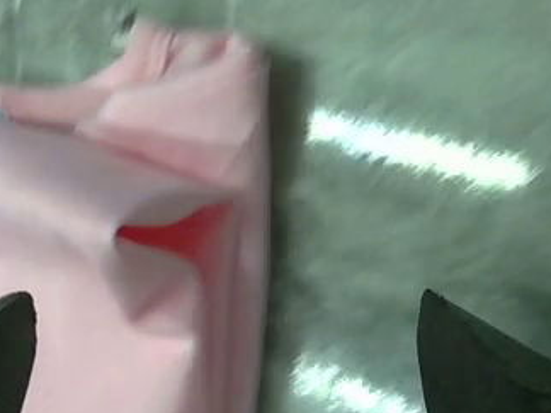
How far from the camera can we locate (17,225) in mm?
195

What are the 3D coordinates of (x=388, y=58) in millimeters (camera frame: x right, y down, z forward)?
(30, -39, 182)

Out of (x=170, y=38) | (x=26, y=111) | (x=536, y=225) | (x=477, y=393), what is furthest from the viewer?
(x=26, y=111)

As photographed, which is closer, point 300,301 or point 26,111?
point 300,301

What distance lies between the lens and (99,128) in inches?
7.89

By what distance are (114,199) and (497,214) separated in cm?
9.7

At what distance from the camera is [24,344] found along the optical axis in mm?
140

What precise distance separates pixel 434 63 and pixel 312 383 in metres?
0.097

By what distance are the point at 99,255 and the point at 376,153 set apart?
79 millimetres

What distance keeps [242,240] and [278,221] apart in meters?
0.022

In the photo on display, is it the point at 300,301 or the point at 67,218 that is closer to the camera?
the point at 67,218

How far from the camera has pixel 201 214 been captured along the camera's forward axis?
18.0 centimetres

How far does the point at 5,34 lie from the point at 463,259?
0.646 ft

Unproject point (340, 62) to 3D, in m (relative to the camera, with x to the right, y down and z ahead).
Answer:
(0.018, -0.040, 0.189)

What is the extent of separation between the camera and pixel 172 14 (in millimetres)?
219

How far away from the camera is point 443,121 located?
0.175m

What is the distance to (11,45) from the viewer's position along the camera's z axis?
26.2cm

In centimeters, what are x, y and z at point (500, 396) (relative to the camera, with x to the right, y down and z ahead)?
(3.3, 2.8, 10.0)

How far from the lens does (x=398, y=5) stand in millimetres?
180

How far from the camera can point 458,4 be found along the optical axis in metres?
0.172

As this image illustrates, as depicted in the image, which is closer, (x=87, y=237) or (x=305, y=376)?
(x=87, y=237)

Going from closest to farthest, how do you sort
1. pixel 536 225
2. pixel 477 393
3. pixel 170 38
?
pixel 477 393 → pixel 536 225 → pixel 170 38
